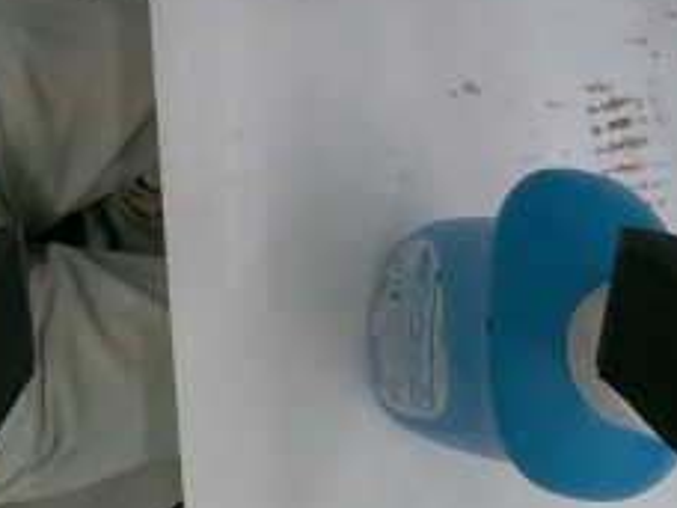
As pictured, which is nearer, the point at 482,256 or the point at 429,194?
the point at 482,256

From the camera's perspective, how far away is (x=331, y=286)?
32.1 centimetres

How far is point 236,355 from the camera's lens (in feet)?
1.018

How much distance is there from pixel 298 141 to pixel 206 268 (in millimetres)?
80

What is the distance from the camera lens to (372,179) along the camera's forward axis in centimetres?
33.0

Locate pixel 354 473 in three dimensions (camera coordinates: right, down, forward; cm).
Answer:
(0.6, 10.3, 31.2)

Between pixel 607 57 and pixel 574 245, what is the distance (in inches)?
9.26

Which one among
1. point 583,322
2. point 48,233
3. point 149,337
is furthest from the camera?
point 48,233

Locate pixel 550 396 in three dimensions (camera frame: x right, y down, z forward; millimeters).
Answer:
(47, 32, 153)

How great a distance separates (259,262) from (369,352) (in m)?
0.068

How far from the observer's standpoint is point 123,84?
45.0cm

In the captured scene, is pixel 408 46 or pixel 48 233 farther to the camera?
pixel 48 233

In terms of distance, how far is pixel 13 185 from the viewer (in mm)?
434

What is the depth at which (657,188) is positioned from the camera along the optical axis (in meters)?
0.352

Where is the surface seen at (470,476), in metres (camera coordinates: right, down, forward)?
(0.060, 0.104, 0.319)

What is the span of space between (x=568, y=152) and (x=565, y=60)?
0.051 m

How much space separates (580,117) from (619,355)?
0.905 ft

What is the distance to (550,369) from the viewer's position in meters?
0.153

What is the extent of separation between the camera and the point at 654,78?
0.360 meters

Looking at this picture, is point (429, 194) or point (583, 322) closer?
point (583, 322)

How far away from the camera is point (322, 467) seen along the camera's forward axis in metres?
0.310

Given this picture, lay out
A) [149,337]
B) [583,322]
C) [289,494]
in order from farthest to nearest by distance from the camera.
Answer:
1. [149,337]
2. [289,494]
3. [583,322]

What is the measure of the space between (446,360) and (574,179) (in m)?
0.065
